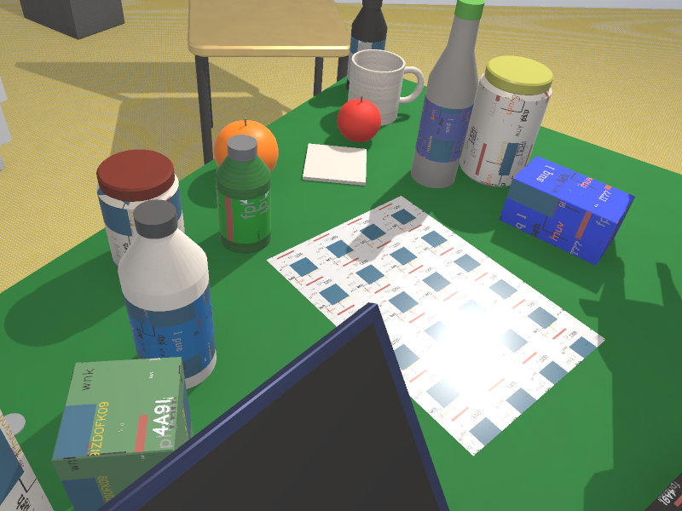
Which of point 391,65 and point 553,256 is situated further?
point 391,65

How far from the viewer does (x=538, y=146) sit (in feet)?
2.907

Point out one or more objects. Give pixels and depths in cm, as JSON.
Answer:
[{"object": "mug", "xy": [382, 83], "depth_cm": 84.6}, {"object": "box", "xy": [118, 426], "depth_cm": 34.2}, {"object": "jar", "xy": [505, 119], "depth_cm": 72.5}]

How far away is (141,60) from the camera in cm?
245.3

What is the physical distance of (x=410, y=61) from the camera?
104.43 inches

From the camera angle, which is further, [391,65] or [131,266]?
[391,65]

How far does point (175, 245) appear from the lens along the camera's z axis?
17.35 inches

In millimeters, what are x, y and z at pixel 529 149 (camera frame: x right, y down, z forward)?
(243, -136, 766)

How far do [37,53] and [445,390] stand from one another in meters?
2.491

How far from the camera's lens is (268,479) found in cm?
32.3

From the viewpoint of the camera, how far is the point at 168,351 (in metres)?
0.484

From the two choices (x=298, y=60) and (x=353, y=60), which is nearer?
(x=353, y=60)

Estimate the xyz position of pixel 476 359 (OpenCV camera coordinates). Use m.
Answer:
(0.130, 0.100, 0.573)

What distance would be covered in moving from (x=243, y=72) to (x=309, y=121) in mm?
1685

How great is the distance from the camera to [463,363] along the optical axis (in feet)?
1.864

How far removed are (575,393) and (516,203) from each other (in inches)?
9.83

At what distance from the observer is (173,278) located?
44.2cm

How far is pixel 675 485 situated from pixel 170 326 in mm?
401
